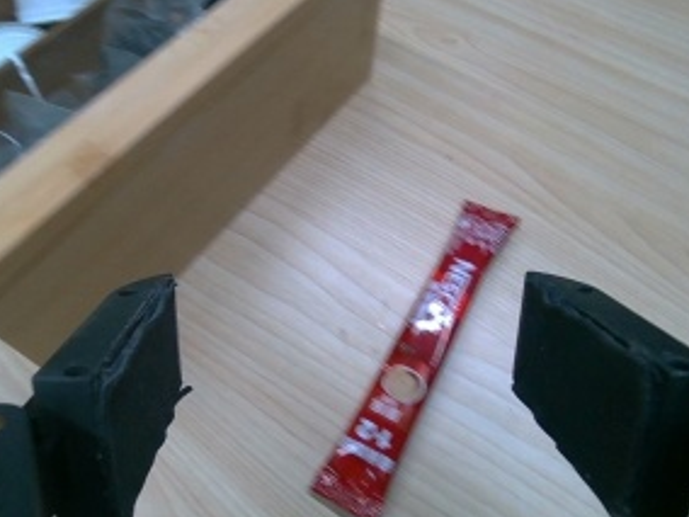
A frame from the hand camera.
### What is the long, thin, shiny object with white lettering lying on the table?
A red stick sachet

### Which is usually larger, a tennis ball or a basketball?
A basketball

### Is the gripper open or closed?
The gripper is open.

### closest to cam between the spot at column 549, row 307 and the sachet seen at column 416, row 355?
the spot at column 549, row 307

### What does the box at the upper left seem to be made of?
It seems to be made of wood.

